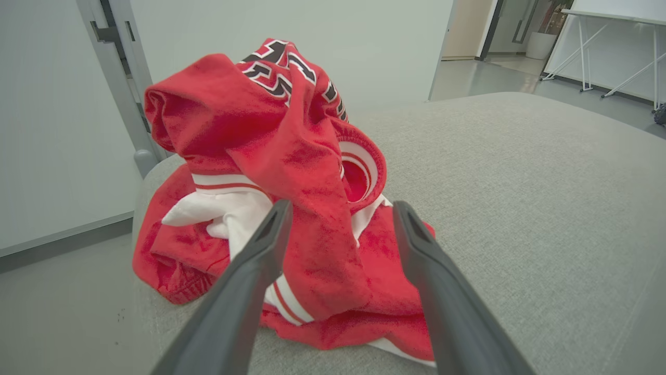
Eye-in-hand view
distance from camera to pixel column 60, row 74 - 451mm
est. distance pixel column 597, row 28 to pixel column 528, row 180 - 3334mm
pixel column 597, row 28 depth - 2266mm
